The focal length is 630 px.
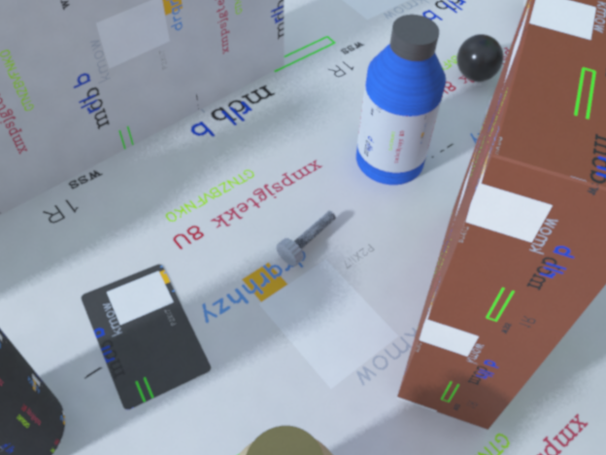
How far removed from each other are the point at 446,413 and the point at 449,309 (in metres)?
0.118

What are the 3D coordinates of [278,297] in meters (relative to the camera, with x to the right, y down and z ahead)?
(-0.016, 0.046, 0.420)

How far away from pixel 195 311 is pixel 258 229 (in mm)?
75

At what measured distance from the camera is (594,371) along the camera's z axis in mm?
393

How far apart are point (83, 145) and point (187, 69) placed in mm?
93

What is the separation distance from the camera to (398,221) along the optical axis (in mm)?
459

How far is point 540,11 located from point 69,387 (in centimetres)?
32.3

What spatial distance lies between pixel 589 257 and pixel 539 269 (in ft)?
0.068

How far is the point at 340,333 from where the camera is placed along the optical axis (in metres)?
0.406

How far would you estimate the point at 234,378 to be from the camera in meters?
0.388

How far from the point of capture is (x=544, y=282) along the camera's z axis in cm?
24.3

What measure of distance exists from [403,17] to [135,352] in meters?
0.268

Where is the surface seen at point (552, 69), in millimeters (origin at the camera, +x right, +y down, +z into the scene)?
(92, -58, 228)

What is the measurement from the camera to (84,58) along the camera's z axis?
41.5 cm

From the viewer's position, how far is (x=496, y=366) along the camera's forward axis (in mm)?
307

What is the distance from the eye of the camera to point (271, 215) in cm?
45.9

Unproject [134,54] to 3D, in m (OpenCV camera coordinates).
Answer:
(-0.113, -0.116, 0.438)

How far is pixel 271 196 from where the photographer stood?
46.9cm
